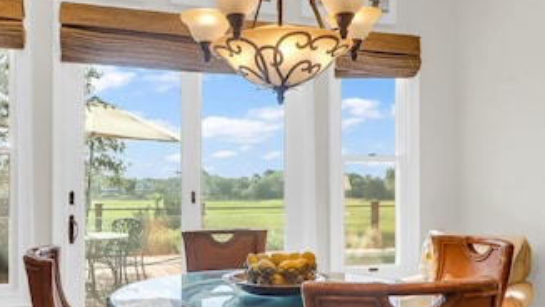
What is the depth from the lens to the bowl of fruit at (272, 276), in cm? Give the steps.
Edges: (226, 277), (318, 275)
Actual size parallel to the image plane: about 35.0 cm
Size in the image = sqrt((318 - 226)^2 + (277 - 275)^2) = 92 px
Focal length: about 570 px
Distance = focal length * actual size / size in the image = 570 * 35.0 / 92 = 216.8 cm
